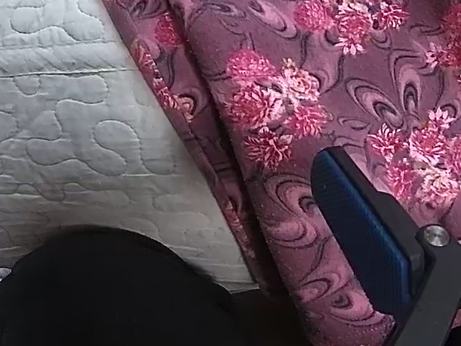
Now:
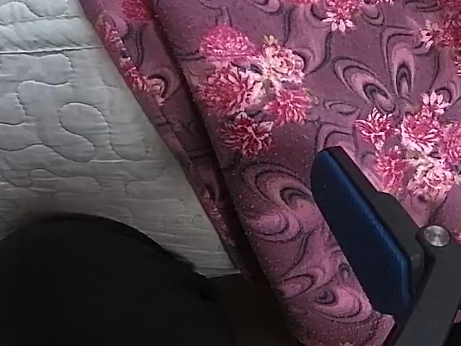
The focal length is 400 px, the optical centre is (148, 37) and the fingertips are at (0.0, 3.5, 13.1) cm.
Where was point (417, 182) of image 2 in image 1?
[424, 190]
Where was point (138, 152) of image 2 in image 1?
[166, 167]
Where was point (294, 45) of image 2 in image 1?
[310, 67]
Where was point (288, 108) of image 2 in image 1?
[306, 123]
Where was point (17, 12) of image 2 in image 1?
[56, 35]
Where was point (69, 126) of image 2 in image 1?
[102, 142]
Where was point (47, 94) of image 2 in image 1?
[83, 112]
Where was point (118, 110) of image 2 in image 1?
[150, 127]
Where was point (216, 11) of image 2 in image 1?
[241, 36]
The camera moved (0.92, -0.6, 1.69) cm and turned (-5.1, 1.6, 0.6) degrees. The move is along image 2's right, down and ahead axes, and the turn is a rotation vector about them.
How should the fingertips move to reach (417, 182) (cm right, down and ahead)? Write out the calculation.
Same point in image 1: (424, 190)
Lens distortion: too large to triangulate
Depth ≈ 14.7 cm
Right of the camera ≈ 12.6 cm
Down from the camera ≈ 6.8 cm
From the fingertips = (right, down, depth) - fingertips = (12.6, 6.8, 14.7) - (0.0, 3.5, 13.1) = (12.6, 3.3, 1.6) cm
Between the fingers? no
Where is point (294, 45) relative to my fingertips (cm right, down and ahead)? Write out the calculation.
Same point in image 1: (310, 67)
Lens distortion: too large to triangulate
Depth ≈ 16.6 cm
Right of the camera ≈ 6.4 cm
Down from the camera ≈ 0.3 cm
From the fingertips = (right, down, depth) - fingertips = (6.4, 0.3, 16.6) - (0.0, 3.5, 13.1) = (6.4, -3.2, 3.5) cm
Between the fingers? no
